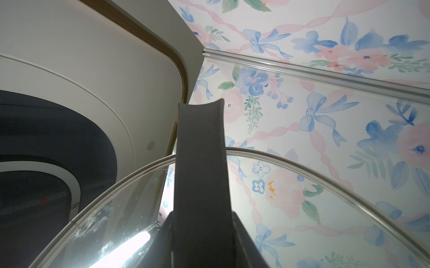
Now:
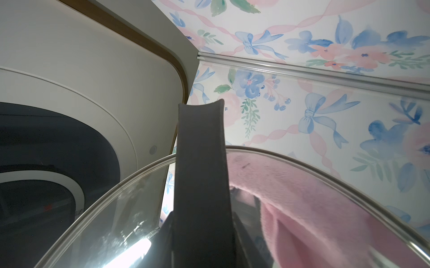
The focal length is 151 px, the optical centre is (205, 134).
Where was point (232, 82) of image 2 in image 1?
[236, 80]
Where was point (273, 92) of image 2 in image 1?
[276, 90]
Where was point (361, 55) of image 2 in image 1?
[363, 57]
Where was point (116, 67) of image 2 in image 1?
[118, 60]
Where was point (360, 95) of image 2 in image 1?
[359, 96]
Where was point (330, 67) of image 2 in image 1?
[333, 68]
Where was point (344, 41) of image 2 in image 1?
[349, 43]
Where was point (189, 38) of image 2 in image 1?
[196, 34]
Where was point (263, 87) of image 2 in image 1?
[266, 85]
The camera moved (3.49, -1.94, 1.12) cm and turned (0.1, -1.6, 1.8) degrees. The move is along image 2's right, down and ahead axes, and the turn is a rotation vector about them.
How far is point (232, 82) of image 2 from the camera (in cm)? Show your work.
Match in image 1: (236, 80)
Lens distortion: small
With the camera's turn undone = (236, 80) rotated by (-0.1, 1.6, -1.8) degrees = (239, 79)
Shift in x = 239 - 232 = 7 px, too small to triangulate
Estimated depth ≈ 71.7 cm
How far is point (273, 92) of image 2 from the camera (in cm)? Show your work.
Match in image 1: (276, 90)
Lens distortion: small
With the camera's turn undone = (276, 90) rotated by (-0.1, 1.6, -1.8) degrees = (280, 87)
Shift in x = 280 - 273 = 7 px, too small to triangulate
Estimated depth ≈ 63.2 cm
